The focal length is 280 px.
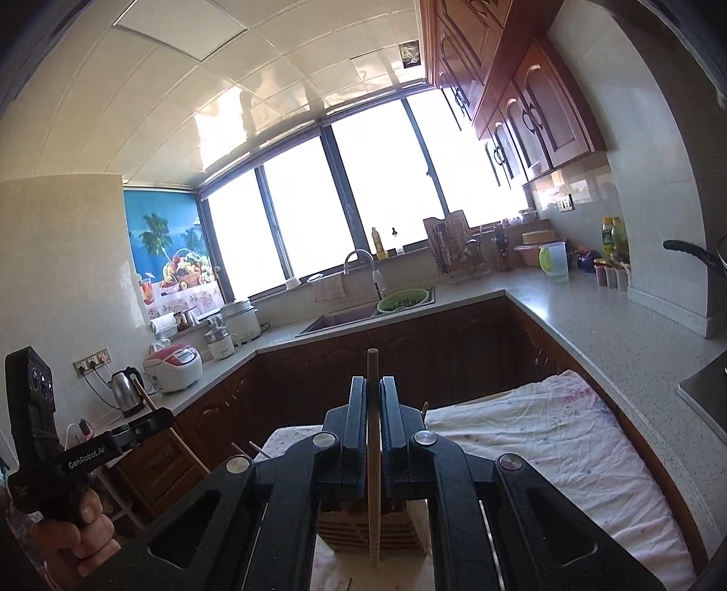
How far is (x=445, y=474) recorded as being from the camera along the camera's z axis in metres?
0.062

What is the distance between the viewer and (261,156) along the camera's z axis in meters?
1.962

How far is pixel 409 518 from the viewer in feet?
0.782

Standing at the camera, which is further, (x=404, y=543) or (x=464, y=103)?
(x=464, y=103)

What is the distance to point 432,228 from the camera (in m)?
1.624

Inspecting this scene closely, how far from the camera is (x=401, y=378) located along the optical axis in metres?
1.423

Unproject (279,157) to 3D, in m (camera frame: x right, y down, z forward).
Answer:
(-0.752, -1.284, 1.993)

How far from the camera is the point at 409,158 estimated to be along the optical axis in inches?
70.94

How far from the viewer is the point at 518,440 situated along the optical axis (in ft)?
1.334

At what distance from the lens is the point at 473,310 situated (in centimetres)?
125.1

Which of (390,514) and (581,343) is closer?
(390,514)

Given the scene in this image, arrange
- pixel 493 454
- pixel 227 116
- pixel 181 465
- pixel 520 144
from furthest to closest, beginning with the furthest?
1. pixel 227 116
2. pixel 520 144
3. pixel 181 465
4. pixel 493 454

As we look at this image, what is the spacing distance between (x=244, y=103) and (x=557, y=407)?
2036mm

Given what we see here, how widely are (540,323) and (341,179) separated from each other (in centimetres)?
172.8

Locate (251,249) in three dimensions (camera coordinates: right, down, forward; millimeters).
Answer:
(-1015, -539, 2230)

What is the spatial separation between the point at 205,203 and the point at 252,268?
0.835m

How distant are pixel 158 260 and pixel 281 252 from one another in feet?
3.344
